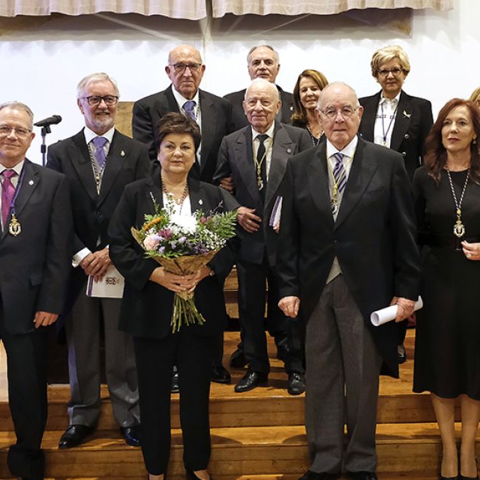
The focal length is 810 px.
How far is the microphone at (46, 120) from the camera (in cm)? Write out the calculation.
Edge pixels: (34, 124), (62, 118)
True span parallel to the image plane: about 14.4 cm
Apparent span = sqrt((62 - 34)^2 + (124 - 118)^2) = 29 px
Distance from the camera = focal length * true span / apparent span = 810 * 14.4 / 29 = 402.2 cm
